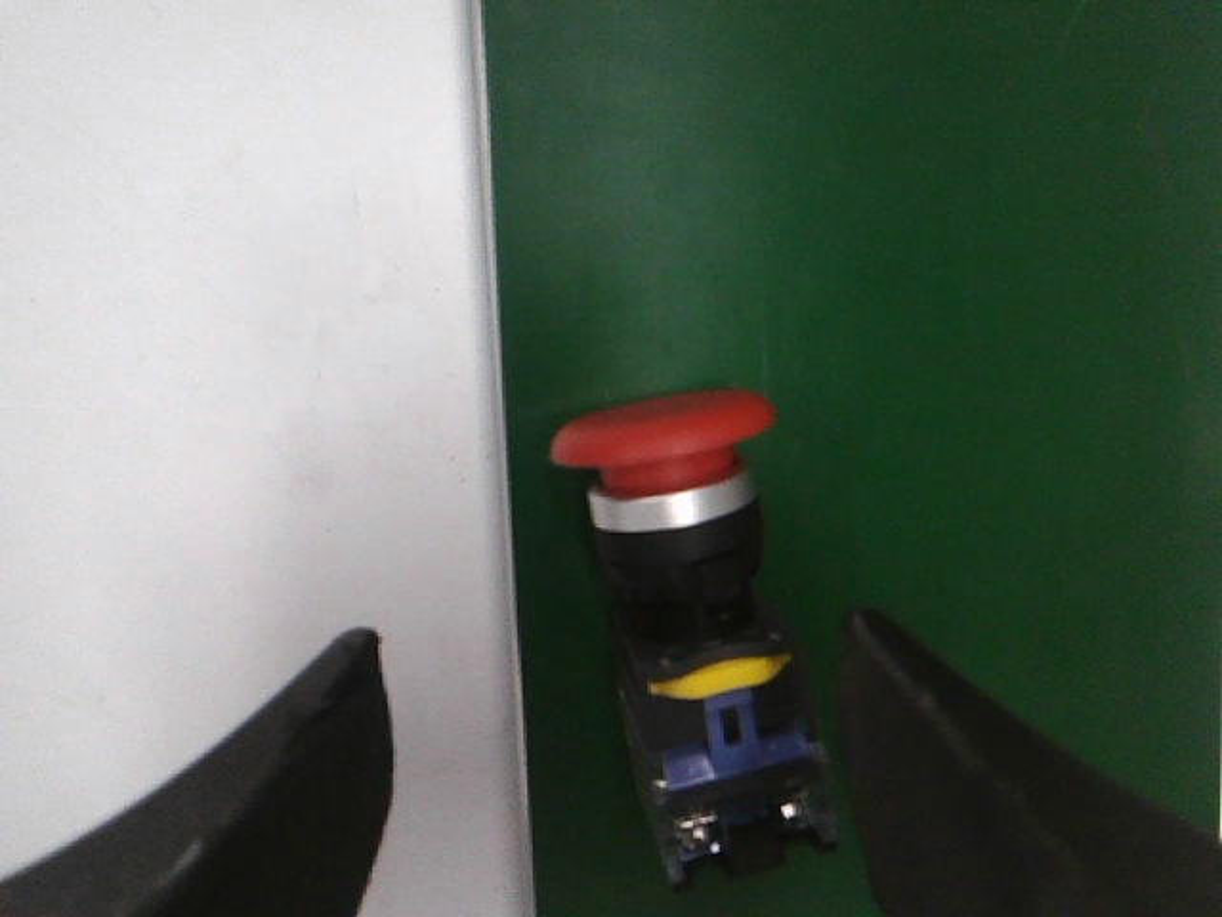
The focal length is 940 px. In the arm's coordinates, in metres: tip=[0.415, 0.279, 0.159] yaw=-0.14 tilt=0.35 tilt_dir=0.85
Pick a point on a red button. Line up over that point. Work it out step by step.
Red button: at (669, 444)
Spot straight below the gripper: (556, 579)
Offset right in the image ≈ 0.015 m
Offset up in the image ≈ 0.028 m
Image right, in the arm's axes = (cos(yaw), sin(yaw)) = (cos(-0.14), sin(-0.14)) = (0.990, -0.140)
Image up, in the arm's axes = (-sin(yaw), cos(yaw)) = (0.140, 0.990)
Move = offset right * image right + offset up * image up = 0.015 * (0.990, -0.140) + 0.028 * (0.140, 0.990) = (0.019, 0.026) m
New position = tip + move = (0.415, 0.279) + (0.019, 0.026) = (0.434, 0.305) m
Distance to move = sqrt(0.019^2 + 0.026^2) = 0.032 m
Lined up already (within 0.02 m)? 0.032 >= 0.02, so no
